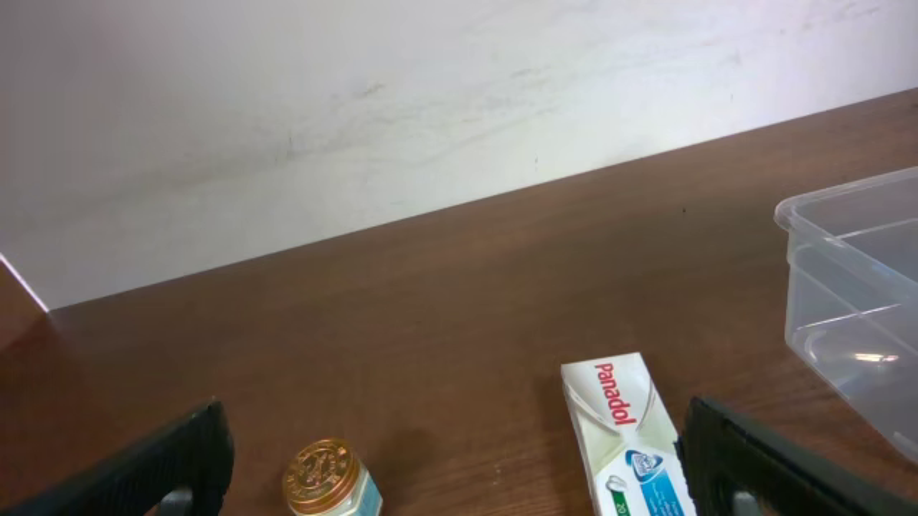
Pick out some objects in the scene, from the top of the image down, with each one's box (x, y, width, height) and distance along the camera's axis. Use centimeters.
- clear plastic container: [775, 168, 143, 294]; 23.9 cm
- white Panadol box: [561, 353, 135, 163]; 24.5 cm
- bottle with gold cap: [283, 439, 99, 77]; 23.4 cm

